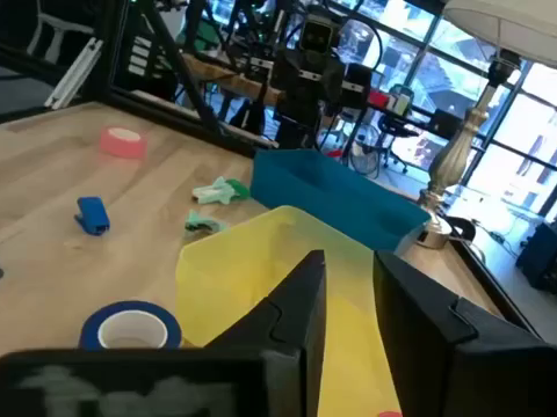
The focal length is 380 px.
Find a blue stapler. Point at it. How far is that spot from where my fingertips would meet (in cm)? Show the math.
Where the fingertips would meet: pixel (359, 270), depth ≈ 10.9 cm
Blue stapler: pixel (93, 219), depth ≈ 35.3 cm
Forward = object depth - fingertip depth = 35.3 - 10.9 = 24.4 cm
Right of the fingertips ≈ -22.6 cm
Down from the fingertips ≈ -0.6 cm
Straight-line distance = √(forward² + right² + down²) = √(24.4² + (-22.6)² + (-0.6)²) = 33.3 cm
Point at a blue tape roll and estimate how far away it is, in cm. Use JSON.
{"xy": [144, 308], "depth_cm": 27.2}
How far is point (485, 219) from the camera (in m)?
4.271
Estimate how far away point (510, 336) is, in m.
0.062
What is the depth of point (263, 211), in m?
0.554
